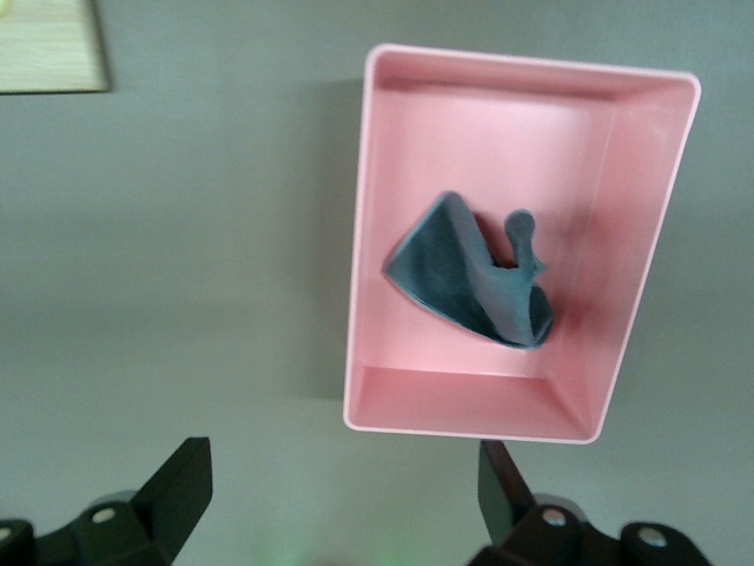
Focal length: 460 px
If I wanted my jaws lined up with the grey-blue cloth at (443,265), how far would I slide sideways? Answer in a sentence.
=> To be in line with the grey-blue cloth at (443,265), the fingertips should slide 7.9 cm to the right.
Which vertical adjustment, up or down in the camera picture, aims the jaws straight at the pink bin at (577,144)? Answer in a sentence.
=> In image space, the end effector points at the pink bin at (577,144) after moving up.
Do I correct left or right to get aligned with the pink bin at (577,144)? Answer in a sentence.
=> The lateral correction needed for the pink bin at (577,144) is to the right.
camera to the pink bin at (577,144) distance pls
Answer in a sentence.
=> The depth at the pink bin at (577,144) is 43.4 cm.
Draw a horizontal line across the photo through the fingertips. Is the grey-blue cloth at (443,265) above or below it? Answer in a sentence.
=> The grey-blue cloth at (443,265) appears above the fingertips in the photo.
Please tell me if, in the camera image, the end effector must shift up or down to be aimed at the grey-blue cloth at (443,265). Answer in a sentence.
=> To aim directly at the grey-blue cloth at (443,265), the end effector must shift, in its own camera frame, up.
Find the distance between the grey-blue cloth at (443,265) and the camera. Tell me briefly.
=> The grey-blue cloth at (443,265) sits 47.1 cm from the camera.
